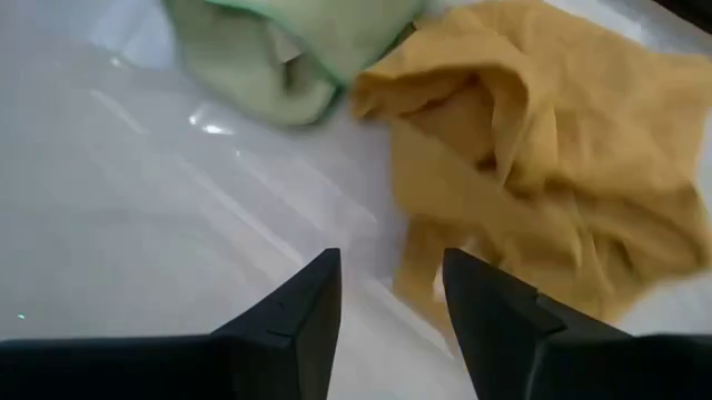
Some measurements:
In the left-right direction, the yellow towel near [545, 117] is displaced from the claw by 7.3 cm right.
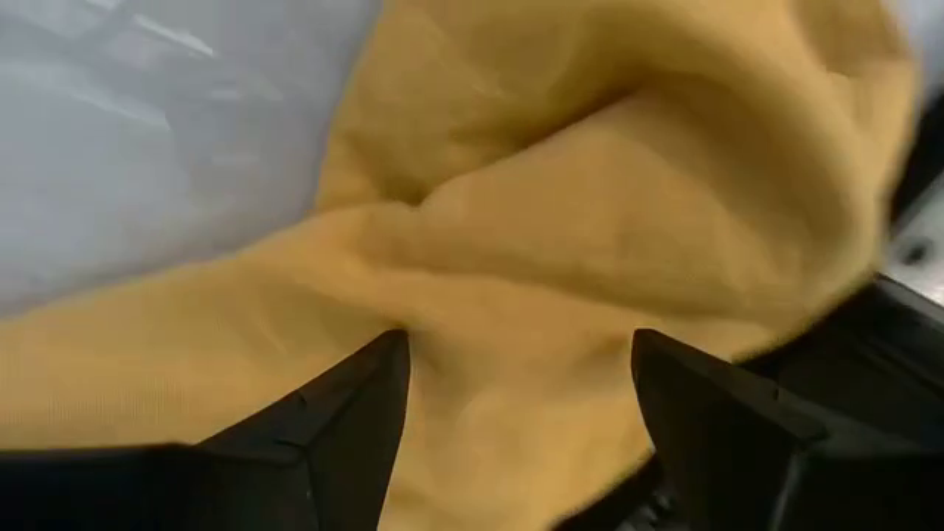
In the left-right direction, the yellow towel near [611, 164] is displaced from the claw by 2.0 cm right.
